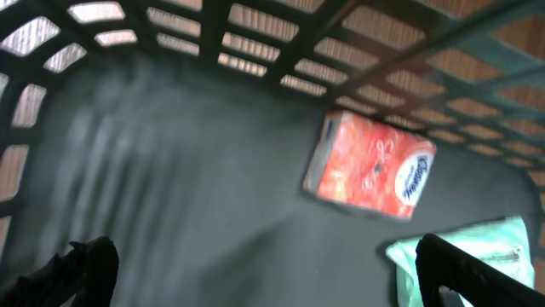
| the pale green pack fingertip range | 20.0 cm. |
